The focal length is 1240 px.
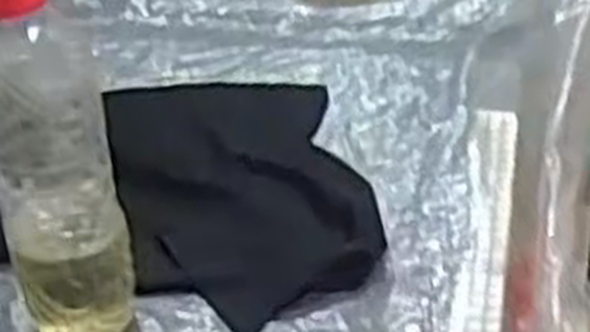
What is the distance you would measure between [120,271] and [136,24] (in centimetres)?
35.6

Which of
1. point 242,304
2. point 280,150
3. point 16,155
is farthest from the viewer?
point 280,150

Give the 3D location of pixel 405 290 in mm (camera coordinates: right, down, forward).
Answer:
(65, 73, 726)

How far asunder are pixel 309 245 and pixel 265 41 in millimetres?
257

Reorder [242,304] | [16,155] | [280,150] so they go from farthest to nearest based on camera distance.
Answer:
[280,150] → [242,304] → [16,155]

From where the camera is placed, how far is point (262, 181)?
814 millimetres

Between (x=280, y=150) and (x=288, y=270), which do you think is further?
(x=280, y=150)

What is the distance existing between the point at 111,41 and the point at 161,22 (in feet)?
0.150

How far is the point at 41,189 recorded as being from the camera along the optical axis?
642 mm

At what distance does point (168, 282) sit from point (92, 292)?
7.1 cm

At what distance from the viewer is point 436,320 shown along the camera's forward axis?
70.9 cm

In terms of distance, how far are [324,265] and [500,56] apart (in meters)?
0.260

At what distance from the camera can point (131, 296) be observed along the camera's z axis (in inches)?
28.18

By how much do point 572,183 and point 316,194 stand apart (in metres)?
0.166

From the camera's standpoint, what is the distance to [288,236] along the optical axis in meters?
0.763

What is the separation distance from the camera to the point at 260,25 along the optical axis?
977 millimetres

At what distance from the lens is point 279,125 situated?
2.865 feet

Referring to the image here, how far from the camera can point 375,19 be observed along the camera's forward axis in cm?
97.8

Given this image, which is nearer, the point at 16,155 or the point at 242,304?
the point at 16,155

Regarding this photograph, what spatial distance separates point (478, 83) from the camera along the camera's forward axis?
88.5cm

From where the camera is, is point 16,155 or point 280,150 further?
point 280,150

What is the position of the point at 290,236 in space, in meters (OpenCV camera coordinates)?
(-0.003, 0.043, 0.762)

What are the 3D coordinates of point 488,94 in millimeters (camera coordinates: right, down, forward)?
(136, -50, 874)
